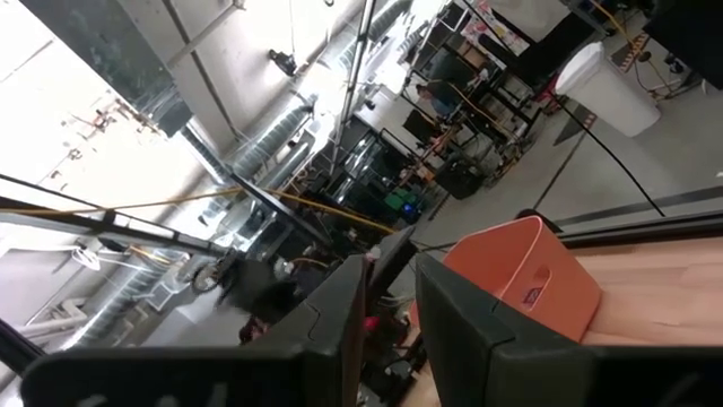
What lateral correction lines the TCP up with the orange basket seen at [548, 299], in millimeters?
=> right 209
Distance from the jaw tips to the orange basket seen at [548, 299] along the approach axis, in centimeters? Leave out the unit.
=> 26.1
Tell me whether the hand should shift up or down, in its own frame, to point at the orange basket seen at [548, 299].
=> down
